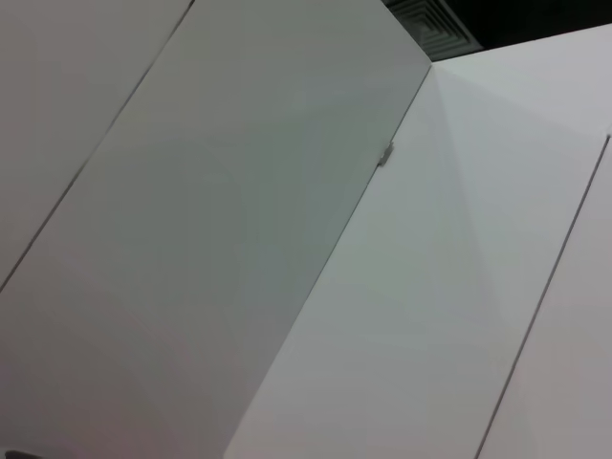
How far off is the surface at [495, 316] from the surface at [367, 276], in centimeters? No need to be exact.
Just about 23 cm.
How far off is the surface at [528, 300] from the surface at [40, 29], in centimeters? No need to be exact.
Just about 64 cm.
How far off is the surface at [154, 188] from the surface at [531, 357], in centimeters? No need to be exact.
Just about 51 cm.
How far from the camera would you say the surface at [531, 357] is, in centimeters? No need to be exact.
Approximately 63 cm.
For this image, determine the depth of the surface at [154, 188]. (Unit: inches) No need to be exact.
I'd say 30 in.
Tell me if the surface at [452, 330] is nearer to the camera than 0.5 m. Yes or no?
No
